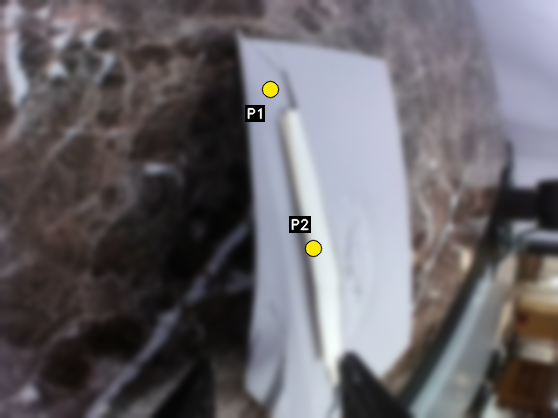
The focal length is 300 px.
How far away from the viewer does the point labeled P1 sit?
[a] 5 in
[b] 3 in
[a] 5 in
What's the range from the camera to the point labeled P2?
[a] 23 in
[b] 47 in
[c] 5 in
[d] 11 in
[c] 5 in
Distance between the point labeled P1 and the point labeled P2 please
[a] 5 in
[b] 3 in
[b] 3 in
